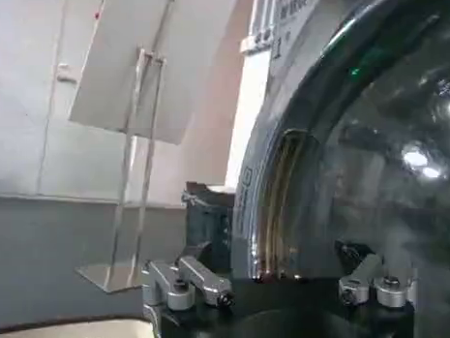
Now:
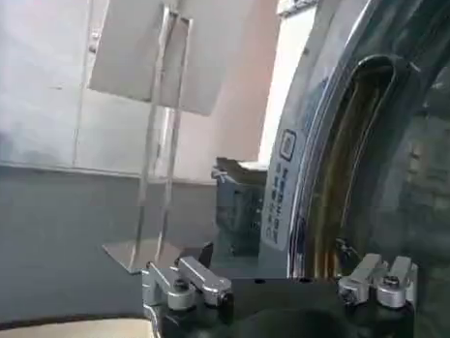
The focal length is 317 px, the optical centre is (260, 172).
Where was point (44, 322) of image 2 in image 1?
[48, 322]
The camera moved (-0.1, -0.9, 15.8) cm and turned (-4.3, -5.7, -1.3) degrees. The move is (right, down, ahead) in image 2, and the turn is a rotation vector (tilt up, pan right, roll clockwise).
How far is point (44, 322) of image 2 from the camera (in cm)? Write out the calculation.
Same point in image 1: (48, 322)
Lens distortion: small
Corrected for the turn = (48, 322) rotated by (4.3, 5.7, 1.3) degrees = (94, 282)
Shift in x = 94 - 44 = 50 px
Pixels from centre = 94 - 260 = -166 px
Depth = (focal length * move right - pixels from centre * move ahead) / shift = (317 * (-0.1) - (-166) * 15.8) / 50 = (-31.7 - (-2622.8)) / 50 = 2591.1 / 50 = 51.8 cm
